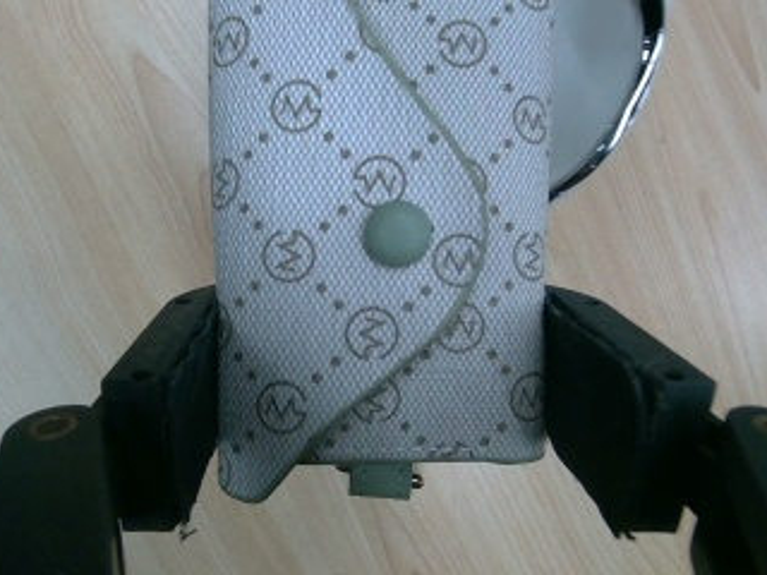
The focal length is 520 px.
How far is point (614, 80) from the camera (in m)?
0.151
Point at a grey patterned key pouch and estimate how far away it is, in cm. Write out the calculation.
Position in the image: (382, 94)
Edge pixels: (216, 250), (542, 250)
Apparent size = 542 - 216 = 326 px
True size: about 5.5 cm
Distance = focal length * true size / apparent size = 520 * 5.5 / 326 = 8.8 cm
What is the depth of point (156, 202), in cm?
22.7
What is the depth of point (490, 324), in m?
0.085
